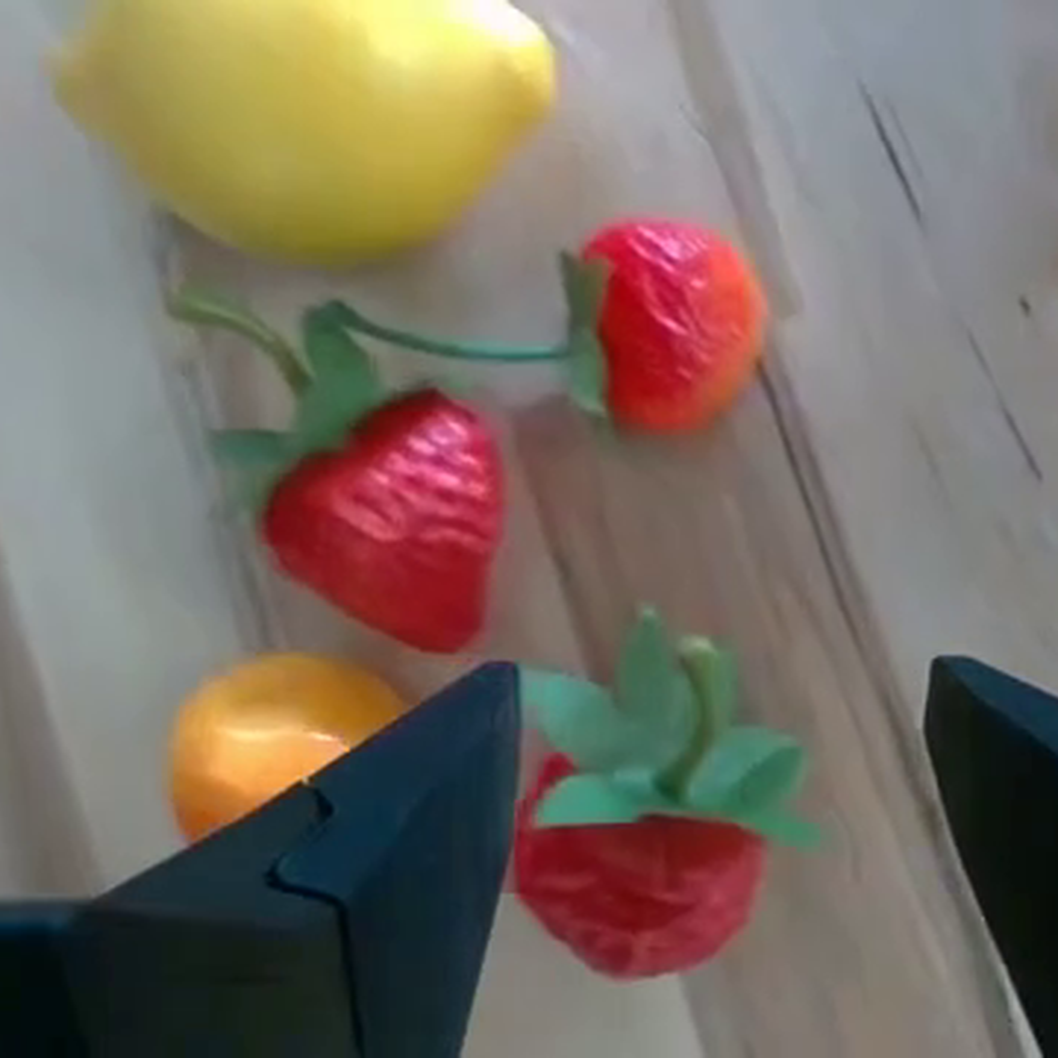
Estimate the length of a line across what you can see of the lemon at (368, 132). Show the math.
Actual size ≈ 5.2 cm
Edge pixels: (89, 132), (530, 132)
Size in pixels = 530 - 89 = 441 px
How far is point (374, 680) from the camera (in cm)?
13.3
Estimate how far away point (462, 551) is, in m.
0.12
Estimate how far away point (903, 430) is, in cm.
12.7
